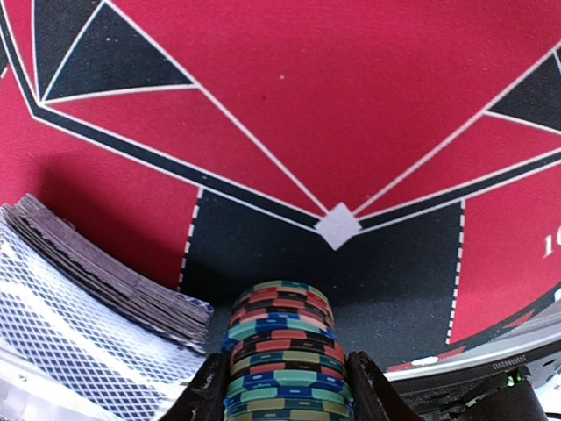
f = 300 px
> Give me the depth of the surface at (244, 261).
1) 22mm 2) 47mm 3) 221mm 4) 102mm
4)
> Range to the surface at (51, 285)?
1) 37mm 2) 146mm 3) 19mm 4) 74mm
4)
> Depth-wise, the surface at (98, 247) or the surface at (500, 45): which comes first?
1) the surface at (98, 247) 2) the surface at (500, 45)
2)
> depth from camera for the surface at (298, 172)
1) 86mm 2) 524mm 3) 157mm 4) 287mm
1)
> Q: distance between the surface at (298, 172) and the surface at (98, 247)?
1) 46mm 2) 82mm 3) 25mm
2)
